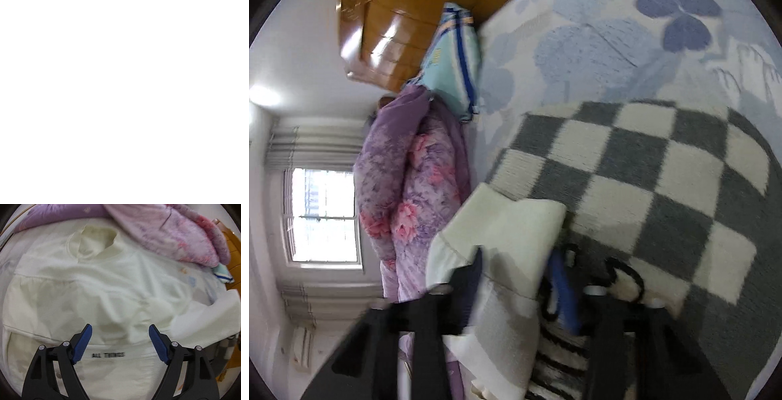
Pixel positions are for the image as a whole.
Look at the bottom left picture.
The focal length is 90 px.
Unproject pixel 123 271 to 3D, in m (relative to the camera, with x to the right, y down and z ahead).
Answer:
(0.007, -0.074, 0.224)

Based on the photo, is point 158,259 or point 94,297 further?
point 158,259

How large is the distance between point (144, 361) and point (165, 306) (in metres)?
0.146

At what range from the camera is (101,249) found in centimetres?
23.3

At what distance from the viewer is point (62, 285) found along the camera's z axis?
0.598ft

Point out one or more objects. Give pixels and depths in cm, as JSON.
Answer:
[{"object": "white shirt", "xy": [105, 288], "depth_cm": 20.3}]

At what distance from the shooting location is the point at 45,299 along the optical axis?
0.536 ft

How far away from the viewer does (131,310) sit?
202 mm

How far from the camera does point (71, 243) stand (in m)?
0.220

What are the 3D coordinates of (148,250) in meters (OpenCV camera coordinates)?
(0.102, -0.179, 0.281)

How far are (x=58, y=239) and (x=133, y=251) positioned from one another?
0.888 ft

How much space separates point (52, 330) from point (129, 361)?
176 mm

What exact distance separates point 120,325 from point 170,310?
14.8cm

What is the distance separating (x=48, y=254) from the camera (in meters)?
0.194

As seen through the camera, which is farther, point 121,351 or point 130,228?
point 130,228

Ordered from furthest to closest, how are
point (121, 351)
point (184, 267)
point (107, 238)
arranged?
1. point (184, 267)
2. point (107, 238)
3. point (121, 351)

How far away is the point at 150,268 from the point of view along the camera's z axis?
0.252 metres

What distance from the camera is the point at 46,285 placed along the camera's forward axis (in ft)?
0.563
